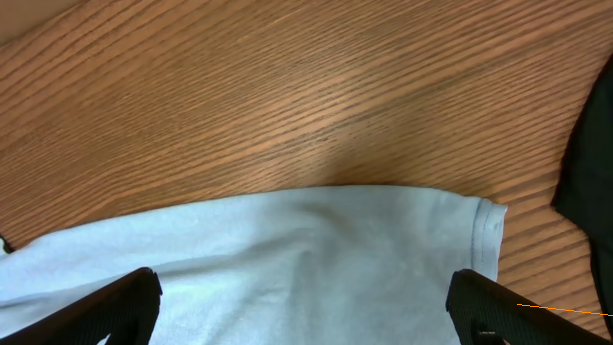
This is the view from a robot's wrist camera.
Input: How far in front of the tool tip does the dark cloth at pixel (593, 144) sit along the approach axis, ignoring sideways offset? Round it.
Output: 11 centimeters
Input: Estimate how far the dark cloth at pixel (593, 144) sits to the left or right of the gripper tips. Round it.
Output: Right by 18 centimeters
